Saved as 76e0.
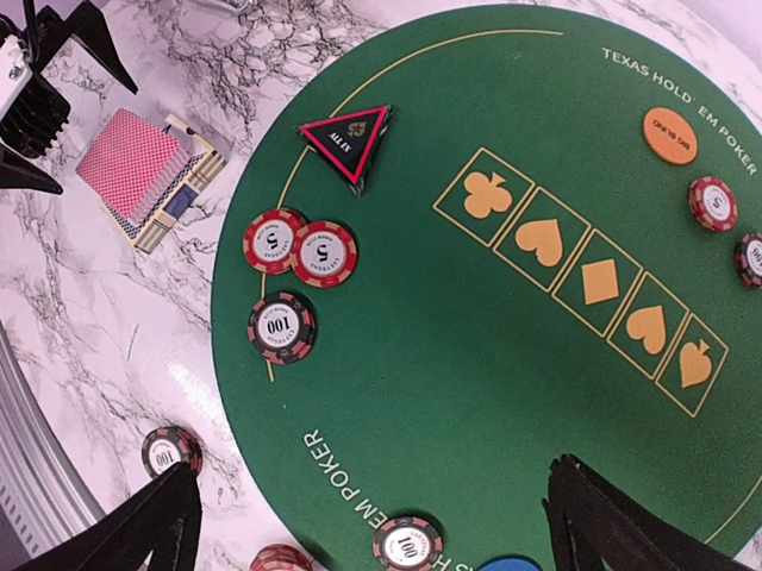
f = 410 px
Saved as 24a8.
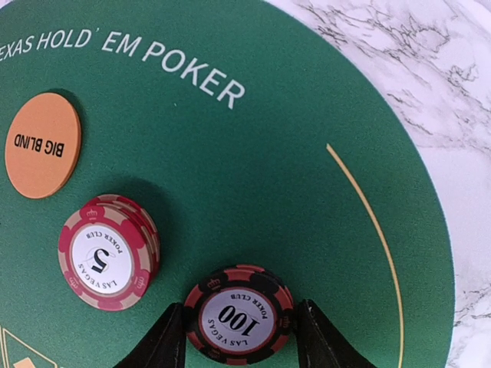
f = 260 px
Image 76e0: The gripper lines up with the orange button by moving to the right.
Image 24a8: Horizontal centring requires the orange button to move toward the right.
